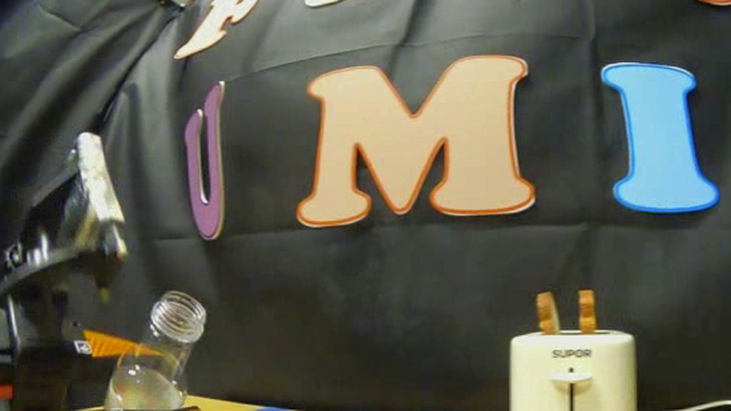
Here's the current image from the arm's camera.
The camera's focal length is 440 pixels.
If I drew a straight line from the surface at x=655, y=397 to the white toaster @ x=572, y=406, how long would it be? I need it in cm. It comes to 29.7cm.
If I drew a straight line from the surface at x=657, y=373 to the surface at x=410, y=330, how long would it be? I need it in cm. It comes to 40.1cm.
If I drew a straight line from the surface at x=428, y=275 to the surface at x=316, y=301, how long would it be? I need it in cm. It comes to 20.6cm.
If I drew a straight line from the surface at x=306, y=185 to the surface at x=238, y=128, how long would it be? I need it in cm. It comes to 23.4cm.
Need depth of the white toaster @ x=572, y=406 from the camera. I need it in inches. Approximately 12.3in.
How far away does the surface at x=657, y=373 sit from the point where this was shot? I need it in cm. It's roughly 46.2cm from the lens.
